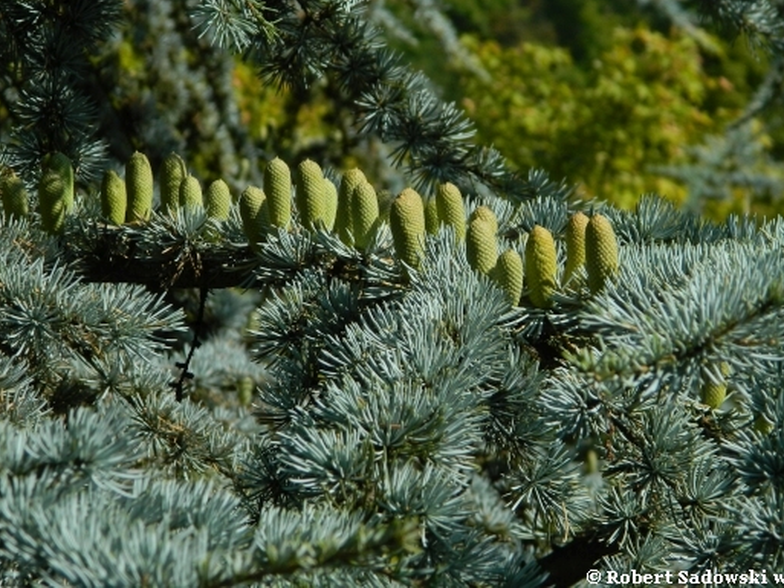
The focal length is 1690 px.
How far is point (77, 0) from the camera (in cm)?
179.4
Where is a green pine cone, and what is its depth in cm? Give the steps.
Location: (408, 226)
Endpoints: (405, 188), (410, 266)
Size in the image = sqrt((410 - 405)^2 + (266 - 188)^2) = 78 px
Physical size: about 6.5 cm
Distance = focal length * physical size / size in the image = 1690 * 6.5 / 78 = 140.8 cm
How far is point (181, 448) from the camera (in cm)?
150.4
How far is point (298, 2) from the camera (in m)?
1.746
